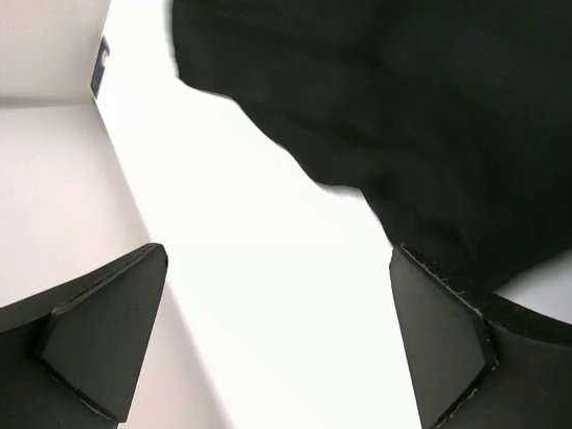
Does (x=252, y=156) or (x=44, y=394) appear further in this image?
(x=252, y=156)

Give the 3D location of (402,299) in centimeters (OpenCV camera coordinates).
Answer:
(3.8, 2.8, 13.5)

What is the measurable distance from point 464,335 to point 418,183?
186 millimetres

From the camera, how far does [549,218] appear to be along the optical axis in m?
0.206

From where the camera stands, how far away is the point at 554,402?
0.058 metres

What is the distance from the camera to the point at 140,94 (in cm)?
56.3

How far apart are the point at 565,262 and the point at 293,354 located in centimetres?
27.7

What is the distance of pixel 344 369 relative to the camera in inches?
14.57

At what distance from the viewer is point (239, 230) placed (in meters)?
0.449

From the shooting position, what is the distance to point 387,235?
292 mm

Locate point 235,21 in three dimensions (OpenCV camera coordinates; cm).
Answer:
(-4.1, -15.7, 32.9)

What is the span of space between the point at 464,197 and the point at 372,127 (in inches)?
2.82

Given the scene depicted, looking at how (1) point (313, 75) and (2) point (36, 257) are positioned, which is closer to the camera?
(1) point (313, 75)

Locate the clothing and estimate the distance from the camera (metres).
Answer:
[435, 89], 0.234 metres

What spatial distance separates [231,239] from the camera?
46.6 centimetres

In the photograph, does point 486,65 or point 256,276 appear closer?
point 486,65

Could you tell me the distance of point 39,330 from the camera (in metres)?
0.078

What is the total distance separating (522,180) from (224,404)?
19.93 inches
